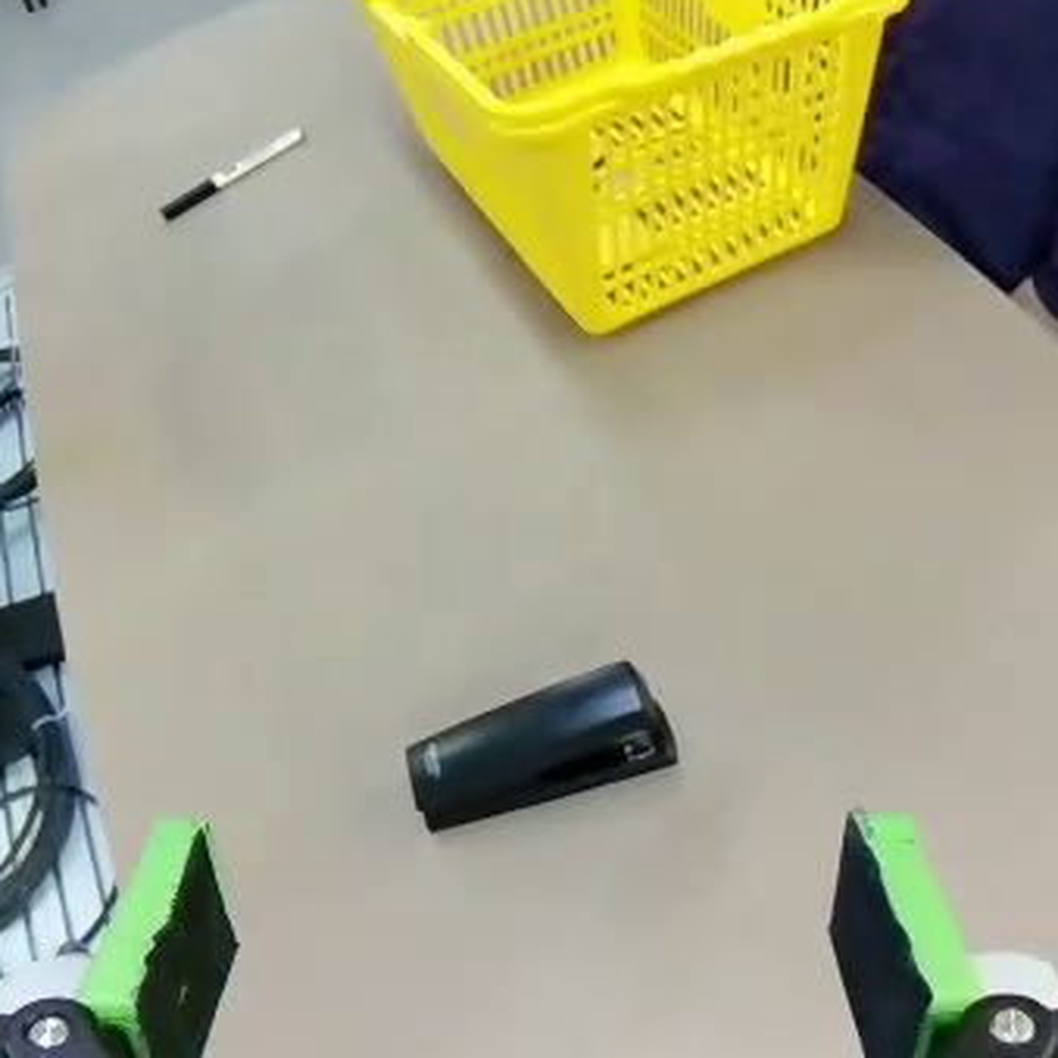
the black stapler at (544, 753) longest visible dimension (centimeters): 11
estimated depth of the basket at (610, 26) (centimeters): 85
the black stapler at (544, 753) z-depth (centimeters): 47
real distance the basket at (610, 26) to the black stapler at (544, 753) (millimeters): 616
